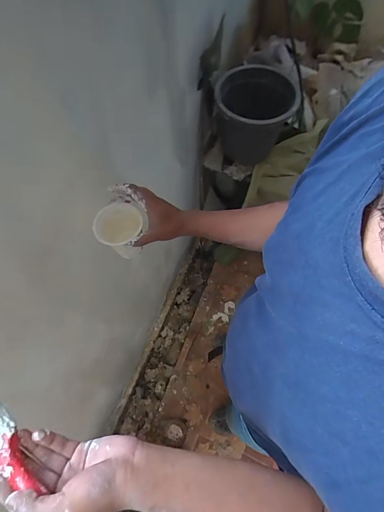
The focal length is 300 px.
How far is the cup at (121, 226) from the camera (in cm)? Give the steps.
Opposite edges: (123, 201), (123, 257)
Actual size: about 10.9 cm
Size in pixels = 257 - 201 = 56 px
Distance = focal length * actual size / size in pixels = 300 * 10.9 / 56 = 58.4 cm
